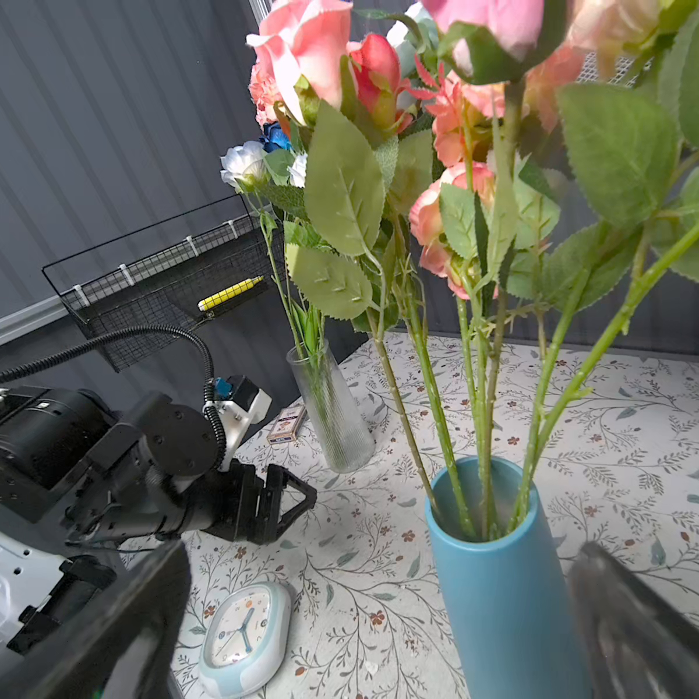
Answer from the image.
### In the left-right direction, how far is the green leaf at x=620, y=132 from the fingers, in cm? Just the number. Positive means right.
7.9

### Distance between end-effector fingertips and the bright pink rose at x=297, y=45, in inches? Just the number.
8.2

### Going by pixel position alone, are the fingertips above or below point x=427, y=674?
above

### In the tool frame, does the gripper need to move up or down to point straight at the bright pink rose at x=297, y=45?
up

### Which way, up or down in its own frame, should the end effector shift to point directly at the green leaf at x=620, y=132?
up

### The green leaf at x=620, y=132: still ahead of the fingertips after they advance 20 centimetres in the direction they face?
no

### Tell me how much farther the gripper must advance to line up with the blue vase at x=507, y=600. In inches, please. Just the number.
3.0

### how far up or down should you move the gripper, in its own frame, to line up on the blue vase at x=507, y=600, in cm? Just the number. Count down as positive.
14.1

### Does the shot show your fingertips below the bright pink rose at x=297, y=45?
yes

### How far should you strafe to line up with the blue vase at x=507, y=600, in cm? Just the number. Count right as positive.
7.6

